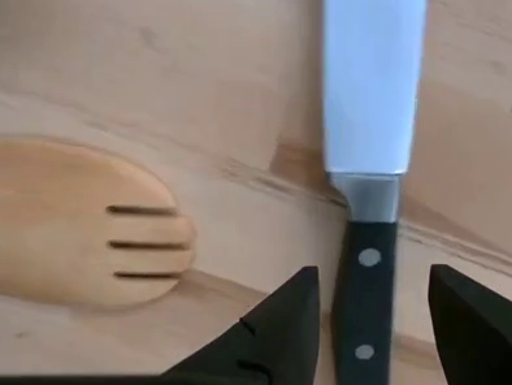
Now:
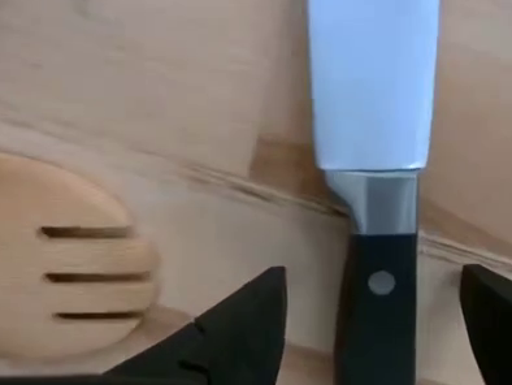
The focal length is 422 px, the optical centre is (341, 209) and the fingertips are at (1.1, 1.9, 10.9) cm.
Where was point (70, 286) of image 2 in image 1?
[127, 252]
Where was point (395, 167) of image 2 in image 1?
[384, 172]
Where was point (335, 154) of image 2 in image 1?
[339, 160]
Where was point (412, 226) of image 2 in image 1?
[394, 216]
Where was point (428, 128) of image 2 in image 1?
[409, 145]
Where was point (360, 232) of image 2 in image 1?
[355, 219]
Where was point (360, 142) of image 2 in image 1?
[358, 151]
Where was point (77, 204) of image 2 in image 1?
[136, 189]
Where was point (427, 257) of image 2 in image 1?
[403, 238]
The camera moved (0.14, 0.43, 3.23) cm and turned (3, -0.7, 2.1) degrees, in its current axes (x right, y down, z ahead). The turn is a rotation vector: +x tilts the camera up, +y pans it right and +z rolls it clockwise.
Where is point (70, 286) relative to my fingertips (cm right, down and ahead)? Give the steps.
Match in image 1: (127, 252)
Lens distortion: small
Corrected for the turn = (127, 252) rotated by (-3, 0.7, -2.1) degrees = (134, 282)
Parallax in x = 134 - 70 = 64 px
Pixels from centre = 134 - 341 = -207 px
Depth = (focal length · move right - pixels from centre · move ahead) / parallax = (422 · 0.14 - (-207) · 3.23) / 64 = (59.08 - (-668.61)) / 64 = 727.69 / 64 = 11.4 cm
Right of the camera = (x - centre x) · depth / focal length = (70 - 341) · 11.4 / 422 = -7.3 cm
Down from the camera = (y - centre y) · depth / focal length = (286 - 209) · 11.4 / 422 = 2.1 cm
Offset = (right, down, depth) - fingertips = (-7.3, 2.1, 11.4) - (1.1, 1.9, 10.9) = (-8.4, 0.2, 0.5) cm
Is that point where the fingertips would close? no
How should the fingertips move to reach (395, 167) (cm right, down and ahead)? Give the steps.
Match in image 1: (384, 172)
Lens distortion: small
Corrected for the turn = (384, 172) rotated by (-3, 0.7, -2.1) degrees = (388, 193)
Parallax in y = 193 - 167 = 26 px
Pixels from centre = 193 - 209 = -16 px
Depth = (focal length · move down - pixels from centre · move ahead) / parallax = (422 · 0.43 - (-16) · 3.23) / 26 = (181.46 - (-51.68)) / 26 = 233.14 / 26 = 9.0 cm
Right of the camera = (x - centre x) · depth / focal length = (395 - 341) · 9.0 / 422 = 1.2 cm
Down from the camera = (y - centre y) · depth / focal length = (167 - 209) · 9.0 / 422 = -0.9 cm
Offset = (right, down, depth) - fingertips = (1.2, -0.9, 9.0) - (1.1, 1.9, 10.9) = (0.1, -2.8, -1.9) cm
Is that point where the fingertips would close? no
